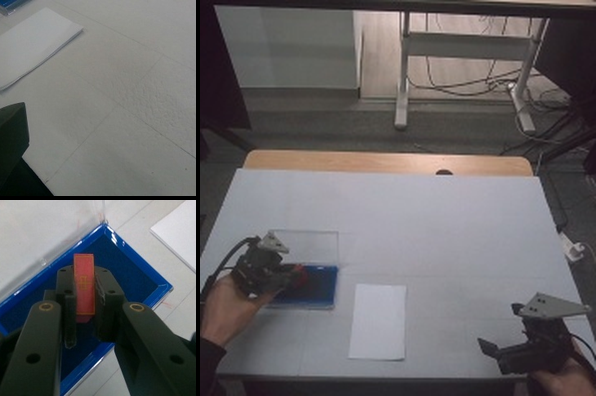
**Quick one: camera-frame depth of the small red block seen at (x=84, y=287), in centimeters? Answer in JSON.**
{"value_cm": 10.5}

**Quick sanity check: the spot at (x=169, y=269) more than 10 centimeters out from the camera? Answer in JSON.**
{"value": true}

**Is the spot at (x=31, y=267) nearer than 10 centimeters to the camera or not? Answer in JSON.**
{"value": false}

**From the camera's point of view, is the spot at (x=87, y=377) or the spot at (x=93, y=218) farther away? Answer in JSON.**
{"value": "spot at (x=93, y=218)"}

